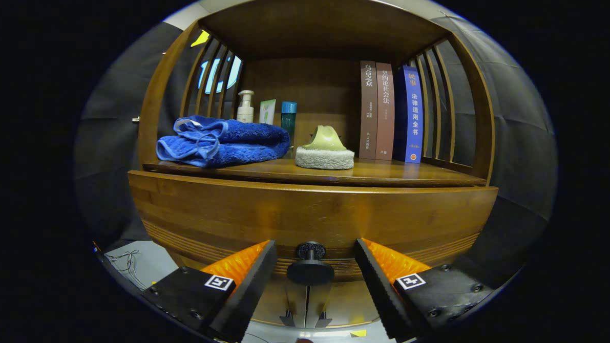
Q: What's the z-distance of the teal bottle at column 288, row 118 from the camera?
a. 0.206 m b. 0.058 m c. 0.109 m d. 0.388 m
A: d
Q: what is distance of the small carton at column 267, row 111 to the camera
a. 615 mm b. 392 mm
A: b
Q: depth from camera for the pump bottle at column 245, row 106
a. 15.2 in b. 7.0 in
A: a
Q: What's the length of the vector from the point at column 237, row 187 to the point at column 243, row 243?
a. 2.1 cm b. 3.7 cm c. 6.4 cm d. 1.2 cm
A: c
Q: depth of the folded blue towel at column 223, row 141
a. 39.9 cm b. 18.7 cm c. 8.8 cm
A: b
